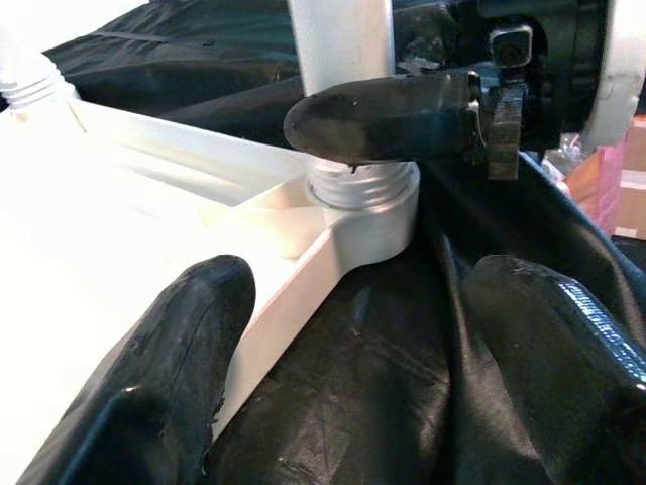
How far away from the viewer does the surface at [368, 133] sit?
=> approx. 11.1 cm
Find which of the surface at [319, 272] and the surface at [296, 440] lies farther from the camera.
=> the surface at [319, 272]
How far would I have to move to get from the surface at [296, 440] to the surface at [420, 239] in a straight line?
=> approx. 9.1 cm
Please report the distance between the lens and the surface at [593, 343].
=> approx. 6.0 cm
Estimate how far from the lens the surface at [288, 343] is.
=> approx. 13.4 cm
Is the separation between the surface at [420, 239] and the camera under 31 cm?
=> yes
